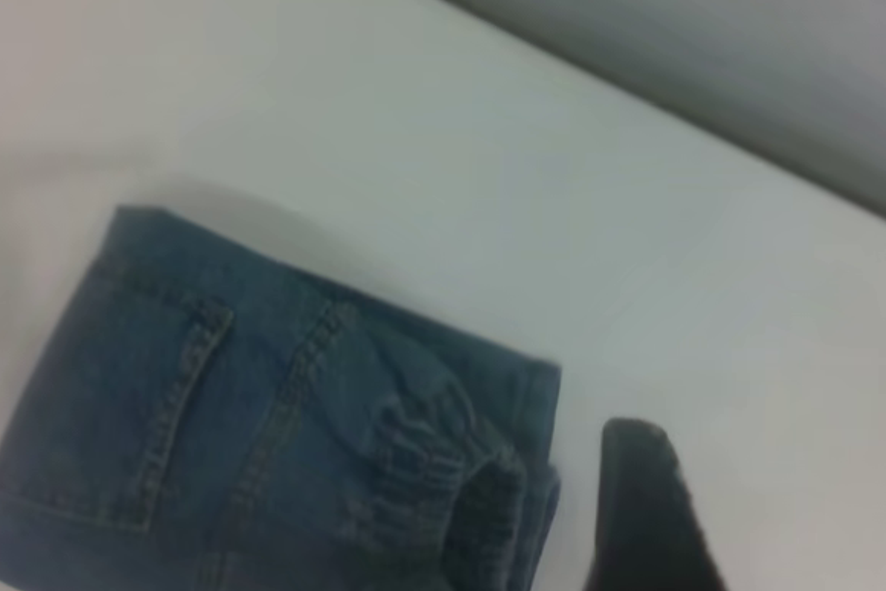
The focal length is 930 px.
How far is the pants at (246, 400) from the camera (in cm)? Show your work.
True size: about 28.0 cm
Edge pixels: (20, 400), (556, 400)
Size in pixels = 556 - 20 = 536 px
Depth = focal length * true size / size in pixels = 930 * 28.0 / 536 = 48.6 cm
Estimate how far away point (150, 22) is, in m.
0.566
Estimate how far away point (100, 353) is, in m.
0.461
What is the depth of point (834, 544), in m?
0.542
